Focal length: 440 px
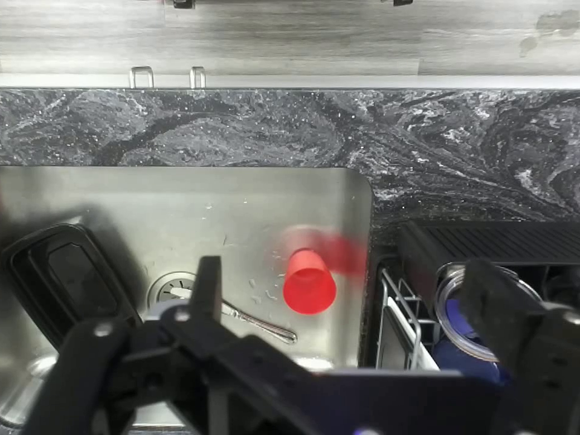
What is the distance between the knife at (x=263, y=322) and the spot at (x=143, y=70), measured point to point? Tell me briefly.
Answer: roughly 43.8 centimetres
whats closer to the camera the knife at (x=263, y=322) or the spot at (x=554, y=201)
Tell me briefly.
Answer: That's the spot at (x=554, y=201).
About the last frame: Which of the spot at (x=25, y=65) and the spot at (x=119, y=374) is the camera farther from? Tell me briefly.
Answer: Looks like the spot at (x=25, y=65).
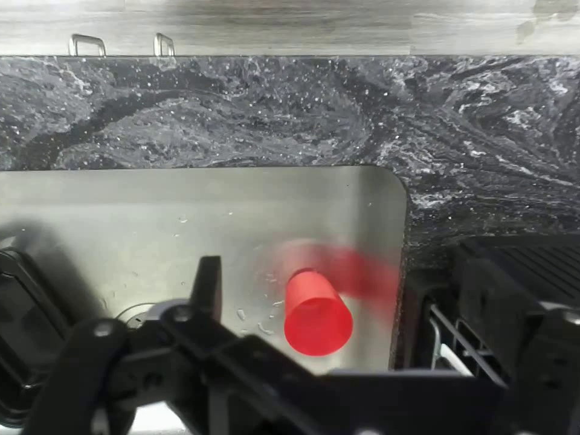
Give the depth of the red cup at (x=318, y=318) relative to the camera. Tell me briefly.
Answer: Roughly 48.7 centimetres from the viewpoint.
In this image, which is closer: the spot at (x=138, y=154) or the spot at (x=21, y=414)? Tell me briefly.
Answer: The spot at (x=138, y=154) is the nearer one.
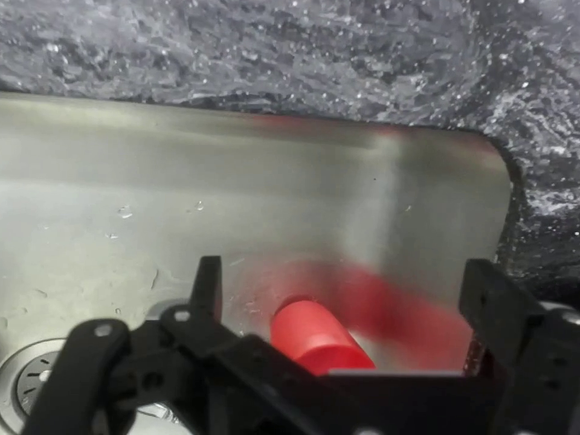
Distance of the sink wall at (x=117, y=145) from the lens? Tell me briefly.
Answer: Somewhere near 31.4 centimetres.
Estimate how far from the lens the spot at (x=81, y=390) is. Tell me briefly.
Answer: About 8.5 centimetres from the camera.
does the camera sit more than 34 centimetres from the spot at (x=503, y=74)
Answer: Nope
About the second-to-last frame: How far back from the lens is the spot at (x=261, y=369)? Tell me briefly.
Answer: Estimated at 8.7 centimetres.
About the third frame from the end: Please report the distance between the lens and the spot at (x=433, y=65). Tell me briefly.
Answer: It's roughly 57.2 centimetres from the lens.
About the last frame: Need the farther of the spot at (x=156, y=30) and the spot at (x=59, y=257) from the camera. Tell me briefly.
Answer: The farther one is the spot at (x=59, y=257).
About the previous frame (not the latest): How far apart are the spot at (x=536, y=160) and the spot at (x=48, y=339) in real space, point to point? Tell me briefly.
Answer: Just about 57.8 centimetres.
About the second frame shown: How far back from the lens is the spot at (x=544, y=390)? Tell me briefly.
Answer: 8.5 centimetres from the camera.
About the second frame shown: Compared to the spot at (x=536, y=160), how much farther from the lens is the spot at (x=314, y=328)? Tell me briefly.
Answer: Around 10.3 centimetres deeper.
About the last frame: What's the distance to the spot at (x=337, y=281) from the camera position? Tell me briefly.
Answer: The camera is 38.7 centimetres from the spot at (x=337, y=281).
